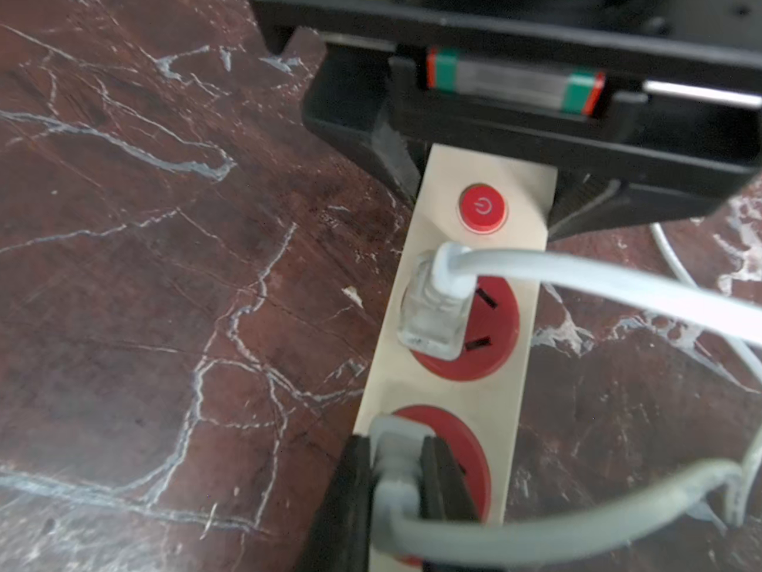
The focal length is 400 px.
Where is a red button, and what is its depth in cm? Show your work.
Position in the image: (480, 202)
Edge pixels: (483, 184), (483, 233)
Apparent size = 233 - 184 = 49 px
Real size ~ 1.6 cm
Distance from the camera = focal length * real size / apparent size = 400 * 1.6 / 49 = 13.1 cm
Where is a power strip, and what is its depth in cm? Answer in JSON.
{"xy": [484, 401], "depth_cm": 11.8}
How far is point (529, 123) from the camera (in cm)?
7.3
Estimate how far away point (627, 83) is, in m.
0.064
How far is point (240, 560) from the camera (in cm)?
12.2
